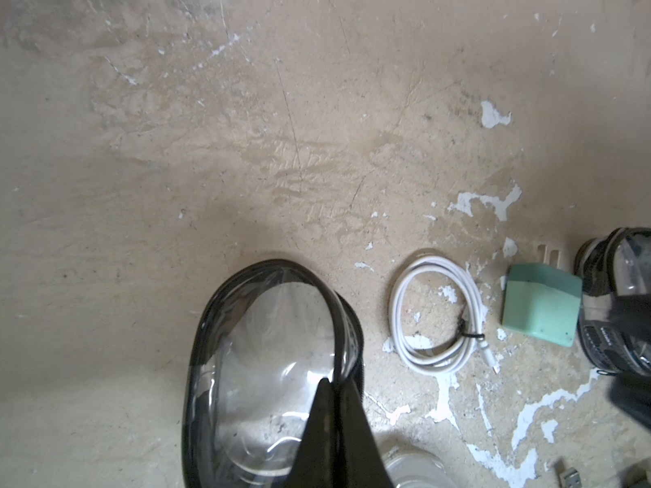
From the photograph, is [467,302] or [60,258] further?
[467,302]

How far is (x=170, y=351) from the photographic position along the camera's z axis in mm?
145

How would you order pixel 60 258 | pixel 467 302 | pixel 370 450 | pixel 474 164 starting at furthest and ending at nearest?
pixel 474 164 > pixel 467 302 > pixel 60 258 > pixel 370 450

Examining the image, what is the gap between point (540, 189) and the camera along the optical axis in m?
0.22

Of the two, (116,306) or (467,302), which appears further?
(467,302)

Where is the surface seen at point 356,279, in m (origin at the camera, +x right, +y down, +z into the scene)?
(0.020, 0.021, 0.172)

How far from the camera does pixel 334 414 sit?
8.0cm

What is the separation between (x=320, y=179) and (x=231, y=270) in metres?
0.07

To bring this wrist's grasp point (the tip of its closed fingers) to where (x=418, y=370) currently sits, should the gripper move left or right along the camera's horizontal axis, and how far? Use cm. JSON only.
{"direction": "right", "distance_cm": 5.6}

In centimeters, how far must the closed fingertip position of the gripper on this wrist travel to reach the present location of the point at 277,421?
7.6

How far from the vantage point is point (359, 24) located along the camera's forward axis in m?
0.19

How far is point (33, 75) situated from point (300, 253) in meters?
0.16

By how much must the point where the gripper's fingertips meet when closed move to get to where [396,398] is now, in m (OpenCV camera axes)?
(0.042, 0.041, 0.076)

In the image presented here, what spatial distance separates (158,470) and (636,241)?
0.35 metres

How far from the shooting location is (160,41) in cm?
15.6

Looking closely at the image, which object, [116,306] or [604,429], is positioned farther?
[604,429]

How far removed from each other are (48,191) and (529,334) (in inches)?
11.15

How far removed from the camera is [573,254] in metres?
0.22

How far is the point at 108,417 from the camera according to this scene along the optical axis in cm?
13.6

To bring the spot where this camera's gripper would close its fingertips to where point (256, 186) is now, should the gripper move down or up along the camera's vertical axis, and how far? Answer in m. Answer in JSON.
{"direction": "up", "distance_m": 0.081}

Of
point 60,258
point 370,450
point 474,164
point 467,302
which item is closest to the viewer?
point 370,450

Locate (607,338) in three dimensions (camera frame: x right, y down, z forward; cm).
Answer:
(20.8, 6.5, 19.5)

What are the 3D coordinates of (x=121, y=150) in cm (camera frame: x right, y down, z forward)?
(-10.7, -4.6, 14.7)

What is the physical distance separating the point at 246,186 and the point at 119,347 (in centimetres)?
9.9

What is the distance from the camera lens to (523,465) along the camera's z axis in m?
0.19

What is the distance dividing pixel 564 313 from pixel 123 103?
291mm

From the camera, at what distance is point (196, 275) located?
151mm
